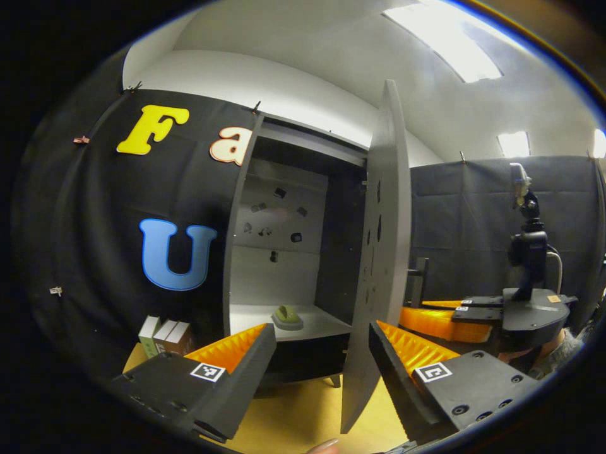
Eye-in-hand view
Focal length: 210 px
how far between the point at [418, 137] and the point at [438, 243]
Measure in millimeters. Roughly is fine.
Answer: 1924 millimeters
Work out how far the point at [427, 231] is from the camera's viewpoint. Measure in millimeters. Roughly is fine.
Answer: 1131 millimeters
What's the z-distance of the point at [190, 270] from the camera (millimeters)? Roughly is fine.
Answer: 705 millimeters
